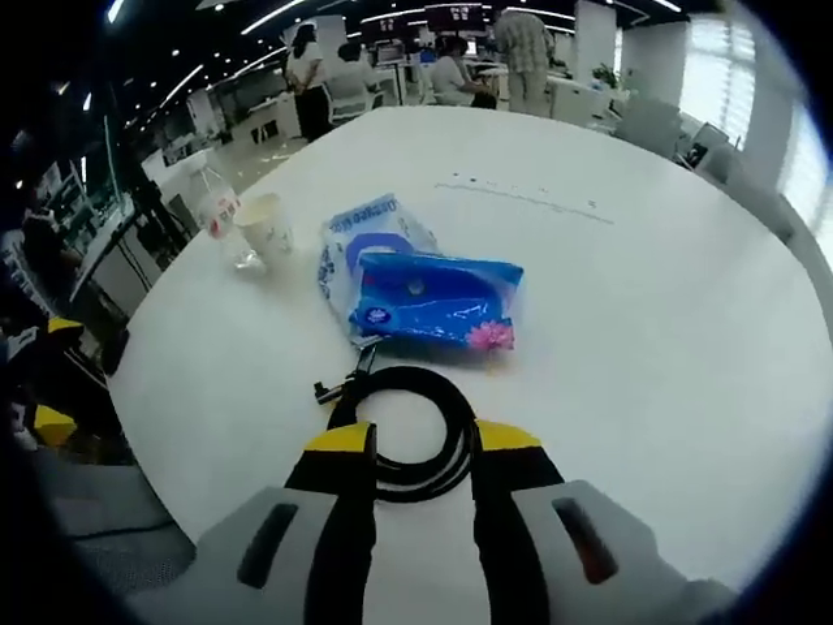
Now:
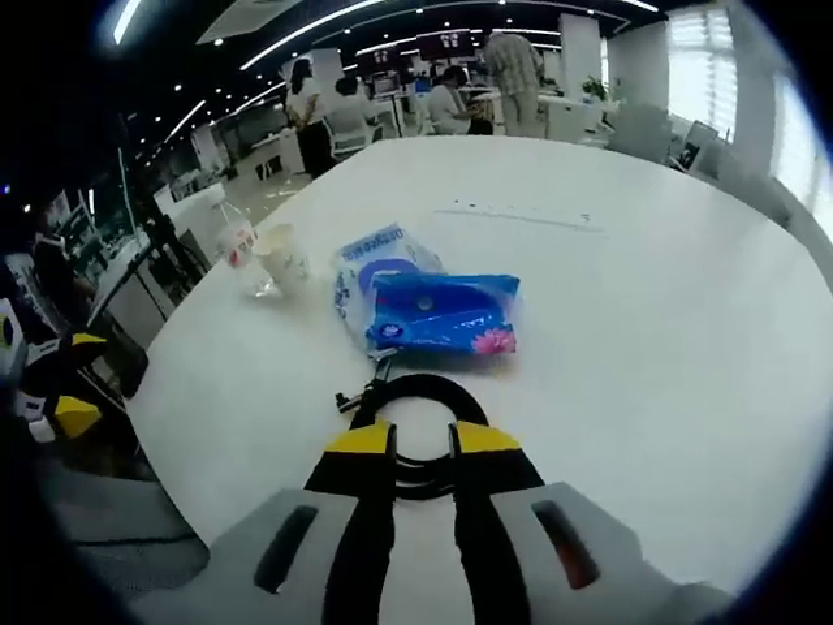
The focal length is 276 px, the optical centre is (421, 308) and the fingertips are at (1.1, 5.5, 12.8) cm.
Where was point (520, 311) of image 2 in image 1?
[521, 304]
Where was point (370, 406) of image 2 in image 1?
[351, 398]
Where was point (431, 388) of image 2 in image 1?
[418, 382]
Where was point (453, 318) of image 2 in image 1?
[447, 305]
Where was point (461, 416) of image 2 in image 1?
[448, 413]
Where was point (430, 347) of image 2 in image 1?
[419, 337]
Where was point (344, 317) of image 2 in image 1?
[328, 296]
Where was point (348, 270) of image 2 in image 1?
[334, 243]
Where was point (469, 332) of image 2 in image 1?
[463, 323]
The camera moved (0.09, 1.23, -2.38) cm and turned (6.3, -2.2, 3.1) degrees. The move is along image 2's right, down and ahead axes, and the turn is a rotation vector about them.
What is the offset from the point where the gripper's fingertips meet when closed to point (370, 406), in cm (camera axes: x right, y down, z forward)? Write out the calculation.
In image 1: (351, 398)
Lens distortion: small
Corrected for the turn = (351, 398) rotated by (-6.3, 2.2, -3.1) degrees = (365, 436)
Shift in y = 436 - 406 = 30 px
Pixels from centre = 436 - 308 = 128 px
Depth = (focal length * move down - pixels from centre * move ahead) / shift = (276 * 1.23 - 128 * (-2.38)) / 30 = (339.48 - (-304.64)) / 30 = 644.12 / 30 = 21.5 cm
Right of the camera ≈ -4.2 cm
Down from the camera ≈ 8.2 cm
From the fingertips = (right, down, depth) - fingertips = (-4.2, 8.2, 21.5) - (1.1, 5.5, 12.8) = (-5.3, 2.7, 8.7) cm
Would closing now pinch that exact spot? no
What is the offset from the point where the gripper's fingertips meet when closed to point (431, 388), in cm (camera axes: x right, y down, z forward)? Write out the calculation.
In image 1: (418, 382)
Lens distortion: small
Corrected for the turn = (418, 382) rotated by (-6.3, 2.2, -3.1) degrees = (434, 415)
Shift in y = 415 - 388 = 27 px
Pixels from centre = 415 - 308 = 107 px
Depth = (focal length * move down - pixels from centre * move ahead) / shift = (276 * 1.23 - 107 * (-2.38)) / 27 = (339.48 - (-254.66)) / 27 = 594.14 / 27 = 22.0 cm
Right of the camera ≈ 0.8 cm
Down from the camera ≈ 6.6 cm
From the fingertips = (right, down, depth) - fingertips = (0.8, 6.6, 22.0) - (1.1, 5.5, 12.8) = (-0.3, 1.1, 9.2) cm
Would closing now pinch that exact spot? no
